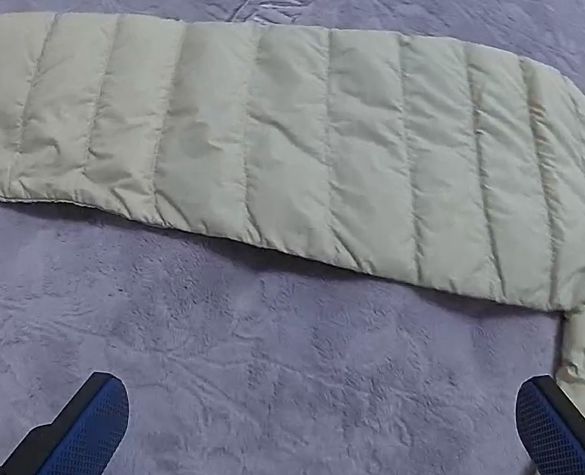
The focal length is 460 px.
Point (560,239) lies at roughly 21.4 centimetres from the camera.
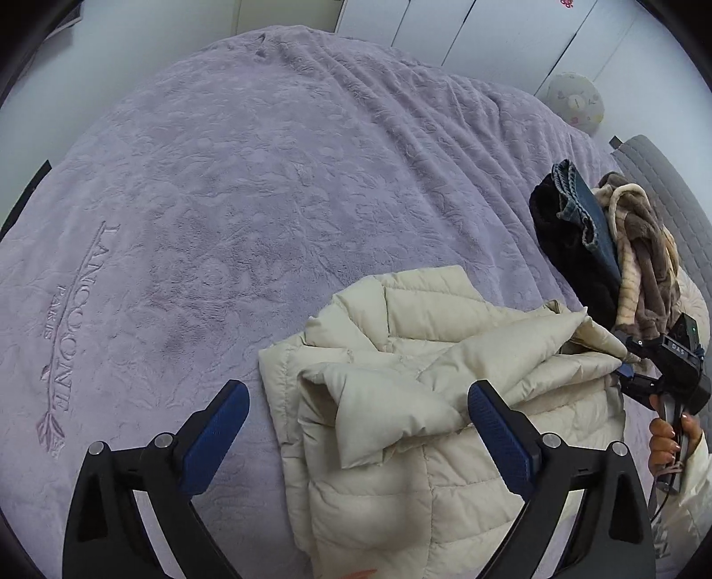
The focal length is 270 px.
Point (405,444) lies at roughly 13.4 centimetres from the camera.
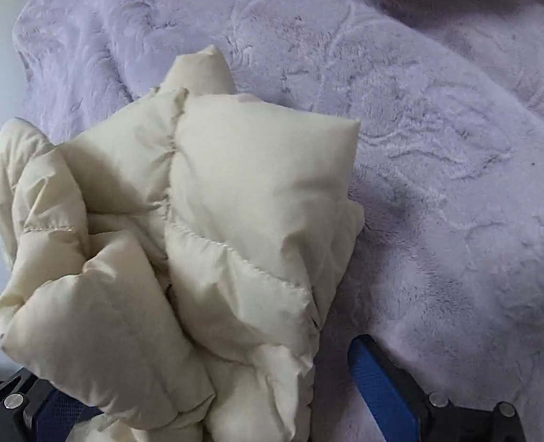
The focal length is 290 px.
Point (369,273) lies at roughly 11.3 centimetres from the camera.
